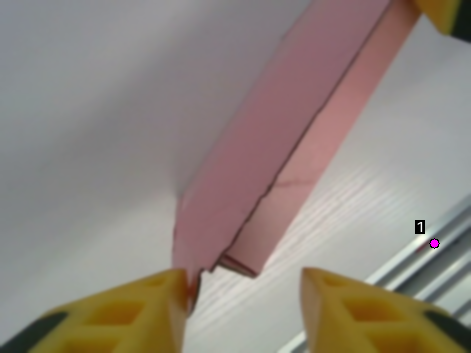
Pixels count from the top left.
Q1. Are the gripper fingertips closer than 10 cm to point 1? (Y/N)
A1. N

